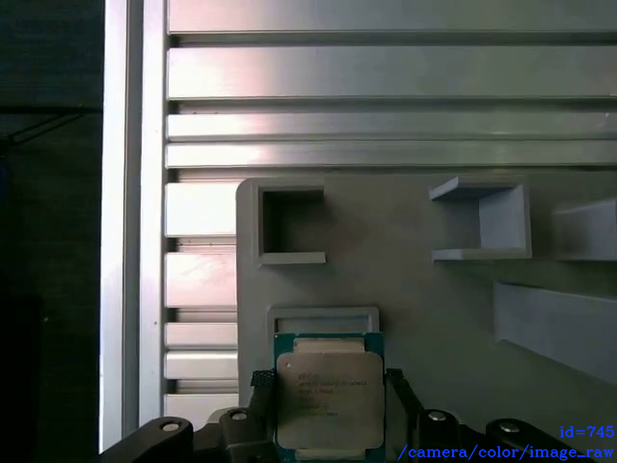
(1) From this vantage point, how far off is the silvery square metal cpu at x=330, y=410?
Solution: 5.8 inches.
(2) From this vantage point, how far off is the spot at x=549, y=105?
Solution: 8.7 inches.
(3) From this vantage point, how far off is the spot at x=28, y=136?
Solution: 38.7 inches.
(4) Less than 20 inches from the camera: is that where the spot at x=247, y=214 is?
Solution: Yep.
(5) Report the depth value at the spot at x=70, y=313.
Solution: 41.6 inches.
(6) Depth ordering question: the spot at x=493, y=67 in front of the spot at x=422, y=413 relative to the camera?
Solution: Nope.
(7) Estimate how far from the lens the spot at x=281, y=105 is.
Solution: 8.7 inches.
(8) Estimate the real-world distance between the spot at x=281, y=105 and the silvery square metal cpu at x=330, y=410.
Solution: 6.4 inches.
